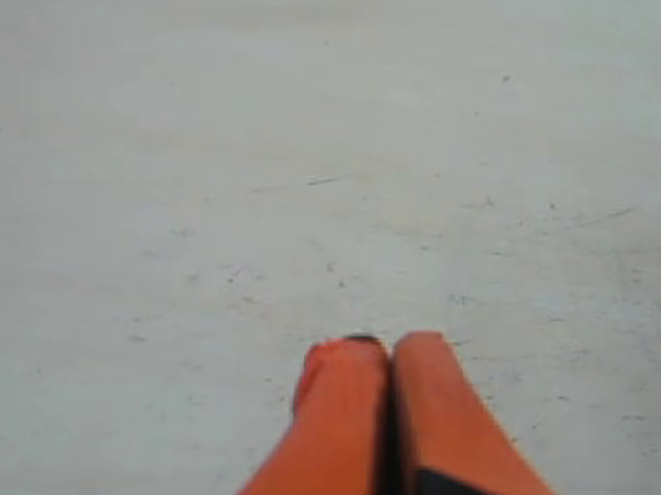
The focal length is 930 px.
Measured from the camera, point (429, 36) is 0.481m away.
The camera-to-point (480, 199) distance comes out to 0.392m.
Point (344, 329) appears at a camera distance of 0.329m.
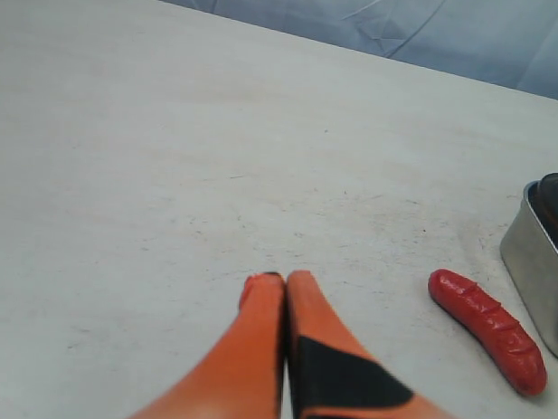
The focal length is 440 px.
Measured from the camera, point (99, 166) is 0.357m away.
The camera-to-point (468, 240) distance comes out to 0.394m.
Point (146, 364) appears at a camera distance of 0.256m.
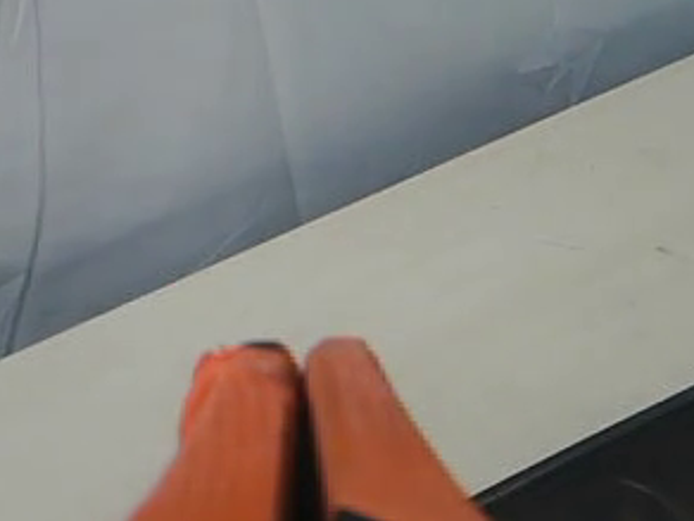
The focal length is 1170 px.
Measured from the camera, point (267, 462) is 0.093m away.
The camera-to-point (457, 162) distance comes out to 0.852m.
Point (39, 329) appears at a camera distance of 0.799m.
